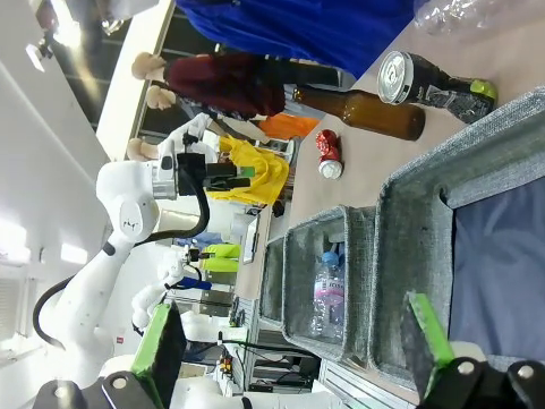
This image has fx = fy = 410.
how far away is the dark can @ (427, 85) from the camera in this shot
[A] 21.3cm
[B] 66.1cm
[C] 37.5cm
[C] 37.5cm
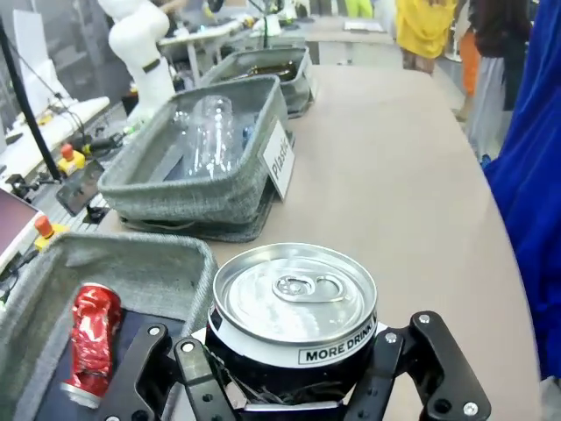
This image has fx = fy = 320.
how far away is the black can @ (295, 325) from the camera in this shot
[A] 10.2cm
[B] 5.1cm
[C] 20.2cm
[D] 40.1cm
[A] 10.2cm
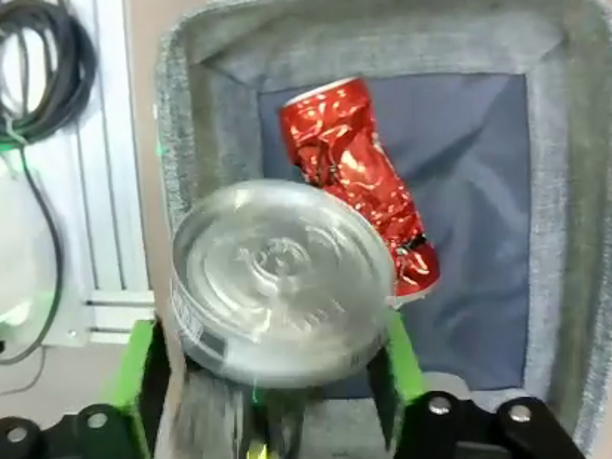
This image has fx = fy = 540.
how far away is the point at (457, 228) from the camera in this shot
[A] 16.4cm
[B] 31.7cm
[B] 31.7cm
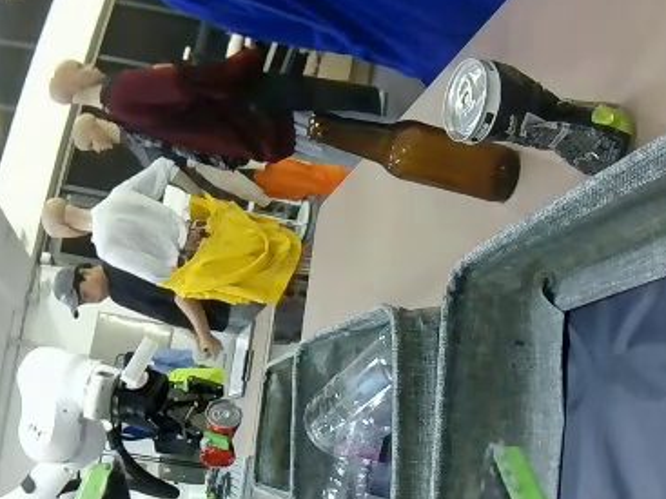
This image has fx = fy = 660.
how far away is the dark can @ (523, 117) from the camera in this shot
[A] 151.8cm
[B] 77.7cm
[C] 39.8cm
[C] 39.8cm
